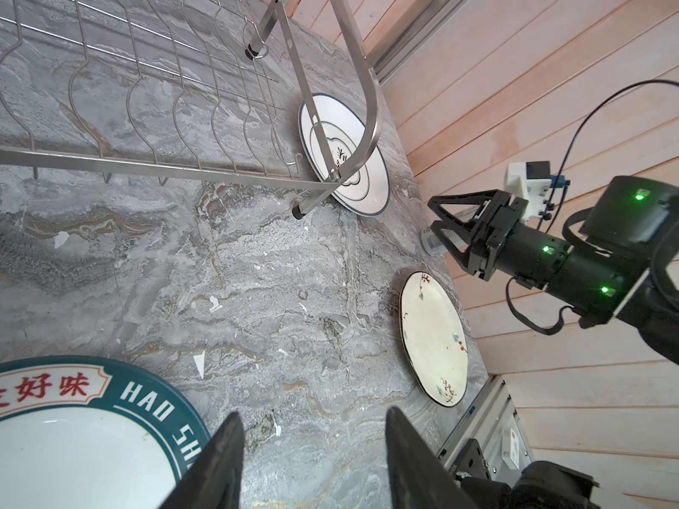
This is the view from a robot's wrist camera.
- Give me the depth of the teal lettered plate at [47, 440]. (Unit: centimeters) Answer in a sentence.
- I'd estimate 15.1 cm.
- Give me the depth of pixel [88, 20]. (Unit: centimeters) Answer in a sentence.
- I'd estimate 25.3 cm.
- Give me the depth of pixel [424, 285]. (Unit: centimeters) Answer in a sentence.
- I'd estimate 51.2 cm.
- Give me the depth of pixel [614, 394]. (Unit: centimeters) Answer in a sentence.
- I'd estimate 55.4 cm.
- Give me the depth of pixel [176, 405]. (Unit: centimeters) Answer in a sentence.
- I'd estimate 18.8 cm.
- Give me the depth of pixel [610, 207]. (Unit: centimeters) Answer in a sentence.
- I'd estimate 30.4 cm.
